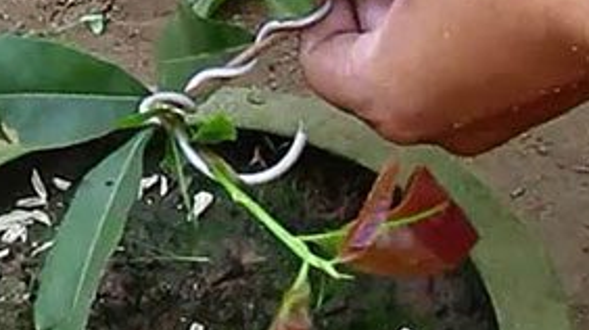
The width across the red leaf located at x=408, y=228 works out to 41 mm.
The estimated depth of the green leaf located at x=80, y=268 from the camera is 1080 mm.
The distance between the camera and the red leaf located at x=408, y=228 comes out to 1059 mm.
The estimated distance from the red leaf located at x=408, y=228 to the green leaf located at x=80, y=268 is 117 mm.
